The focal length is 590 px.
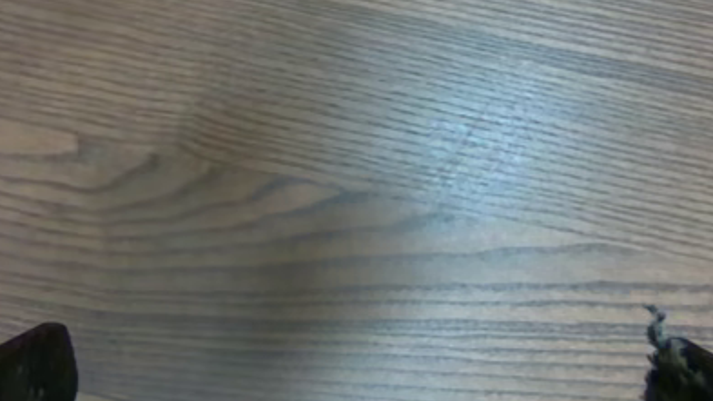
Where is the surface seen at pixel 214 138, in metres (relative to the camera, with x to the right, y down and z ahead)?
(-0.069, -0.031, 0.289)

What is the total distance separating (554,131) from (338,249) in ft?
0.402

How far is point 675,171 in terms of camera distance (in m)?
0.293

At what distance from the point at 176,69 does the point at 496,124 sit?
159mm

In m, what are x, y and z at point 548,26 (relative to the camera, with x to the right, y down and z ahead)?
(0.096, -0.087, 0.286)

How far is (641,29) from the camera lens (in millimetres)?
287

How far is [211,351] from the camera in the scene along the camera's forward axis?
29.7 centimetres

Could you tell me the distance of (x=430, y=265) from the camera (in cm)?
29.5

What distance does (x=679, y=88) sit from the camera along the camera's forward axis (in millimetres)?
290

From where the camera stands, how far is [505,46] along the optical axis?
0.287 metres

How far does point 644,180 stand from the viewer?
0.293 metres

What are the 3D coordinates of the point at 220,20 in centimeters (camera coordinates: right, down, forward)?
(-6.7, -8.8, 28.4)

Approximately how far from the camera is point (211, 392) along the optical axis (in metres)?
0.299

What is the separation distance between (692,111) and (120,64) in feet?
0.939

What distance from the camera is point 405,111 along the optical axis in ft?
0.948

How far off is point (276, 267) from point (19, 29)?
0.171m

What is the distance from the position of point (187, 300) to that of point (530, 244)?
172 millimetres

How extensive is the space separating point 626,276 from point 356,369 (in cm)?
14.3
